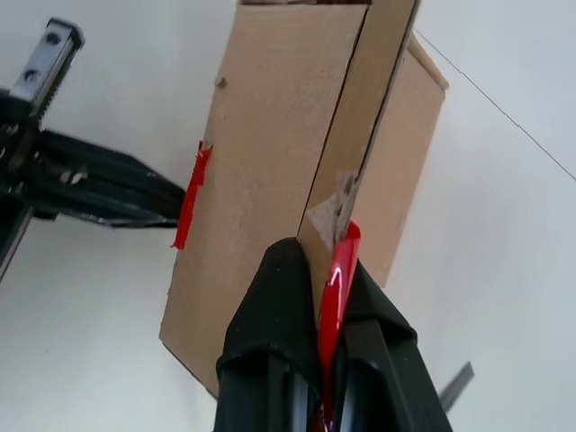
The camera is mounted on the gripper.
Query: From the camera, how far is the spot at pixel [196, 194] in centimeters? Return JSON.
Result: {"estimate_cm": 13.5}
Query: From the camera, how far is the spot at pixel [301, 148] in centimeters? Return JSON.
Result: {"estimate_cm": 9.9}
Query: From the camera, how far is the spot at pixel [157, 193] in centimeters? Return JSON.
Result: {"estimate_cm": 14.8}
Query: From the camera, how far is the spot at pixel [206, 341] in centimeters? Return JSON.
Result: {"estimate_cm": 12.0}
